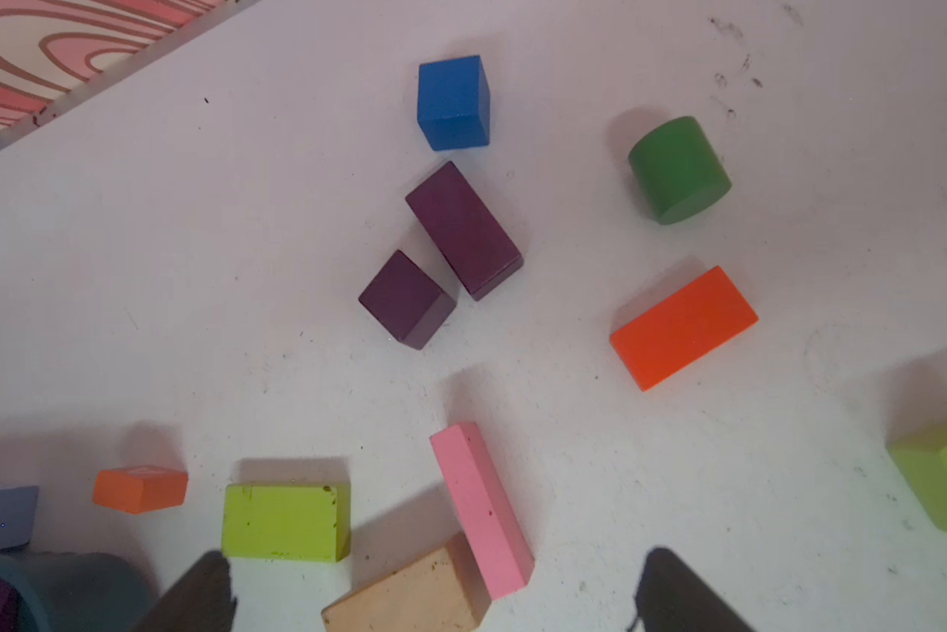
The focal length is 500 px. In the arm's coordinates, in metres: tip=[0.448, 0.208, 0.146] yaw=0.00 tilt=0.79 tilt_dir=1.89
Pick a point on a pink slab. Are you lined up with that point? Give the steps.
Pink slab: pixel (482, 507)
Going straight down, the gripper lands at: (528, 504)
Error right in the image ~ -0.014 m
Error up in the image ~ 0.001 m
Image right, in the arm's axes = (cos(yaw), sin(yaw)) = (cos(0.00), sin(0.00)) = (1.000, 0.000)
Image up, in the arm's axes = (-sin(yaw), cos(yaw)) = (0.000, 1.000)
Move = error right * image right + error up * image up = -0.014 * (1.000, 0.000) + 0.001 * (0.000, 1.000) = (-0.014, 0.001) m
New position = tip + move = (0.448, 0.208) + (-0.014, 0.001) = (0.434, 0.209) m
Distance to move = sqrt((-0.014)**2 + 0.001**2) = 0.014 m
Lined up (within 0.02 m)? 0.014 < 0.02, so yes
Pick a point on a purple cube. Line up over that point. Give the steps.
Purple cube: pixel (408, 300)
Going straight down, the gripper lands at: (528, 504)
Error right in the image ~ -0.046 m
Error up in the image ~ 0.081 m
Image right, in the arm's axes = (cos(yaw), sin(yaw)) = (cos(0.00), sin(0.00)) = (1.000, 0.000)
Image up, in the arm's axes = (-sin(yaw), cos(yaw)) = (0.000, 1.000)
Move = error right * image right + error up * image up = -0.046 * (1.000, 0.000) + 0.081 * (0.000, 1.000) = (-0.046, 0.081) m
New position = tip + move = (0.448, 0.208) + (-0.046, 0.081) = (0.402, 0.289) m
Distance to move = sqrt((-0.046)**2 + 0.081**2) = 0.093 m
Lined up before the move (within 0.02 m)? 0.093 >= 0.02, so no
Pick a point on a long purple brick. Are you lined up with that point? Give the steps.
Long purple brick: pixel (463, 230)
Going straight down, the gripper lands at: (528, 504)
Error right in the image ~ -0.023 m
Error up in the image ~ 0.115 m
Image right, in the arm's axes = (cos(yaw), sin(yaw)) = (cos(0.00), sin(0.00)) = (1.000, 0.000)
Image up, in the arm's axes = (-sin(yaw), cos(yaw)) = (0.000, 1.000)
Move = error right * image right + error up * image up = -0.023 * (1.000, 0.000) + 0.115 * (0.000, 1.000) = (-0.023, 0.115) m
New position = tip + move = (0.448, 0.208) + (-0.023, 0.115) = (0.425, 0.323) m
Distance to move = sqrt((-0.023)**2 + 0.115**2) = 0.117 m
Lined up (within 0.02 m)? 0.117 >= 0.02, so no
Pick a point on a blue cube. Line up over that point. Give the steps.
Blue cube: pixel (451, 100)
Going straight down, the gripper lands at: (528, 504)
Error right in the image ~ -0.024 m
Error up in the image ~ 0.171 m
Image right, in the arm's axes = (cos(yaw), sin(yaw)) = (cos(0.00), sin(0.00)) = (1.000, 0.000)
Image up, in the arm's axes = (-sin(yaw), cos(yaw)) = (0.000, 1.000)
Move = error right * image right + error up * image up = -0.024 * (1.000, 0.000) + 0.171 * (0.000, 1.000) = (-0.024, 0.171) m
New position = tip + move = (0.448, 0.208) + (-0.024, 0.171) = (0.424, 0.379) m
Distance to move = sqrt((-0.024)**2 + 0.171**2) = 0.173 m
Lined up before the move (within 0.02 m)? 0.173 >= 0.02, so no
